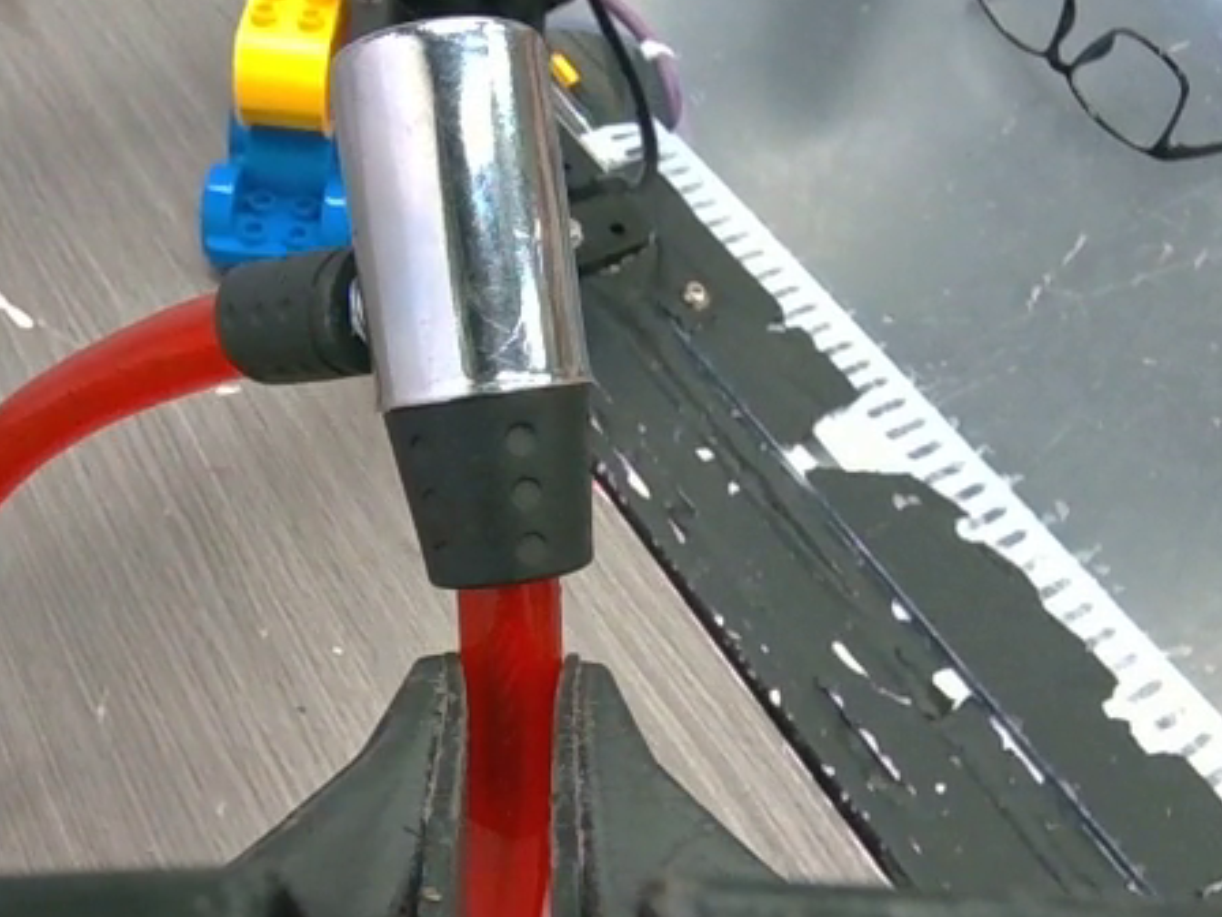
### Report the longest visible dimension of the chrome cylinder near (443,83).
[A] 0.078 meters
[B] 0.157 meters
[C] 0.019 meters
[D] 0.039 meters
D

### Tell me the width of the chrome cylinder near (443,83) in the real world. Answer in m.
0.023 meters.

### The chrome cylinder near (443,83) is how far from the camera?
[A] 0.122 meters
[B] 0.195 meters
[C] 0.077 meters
A

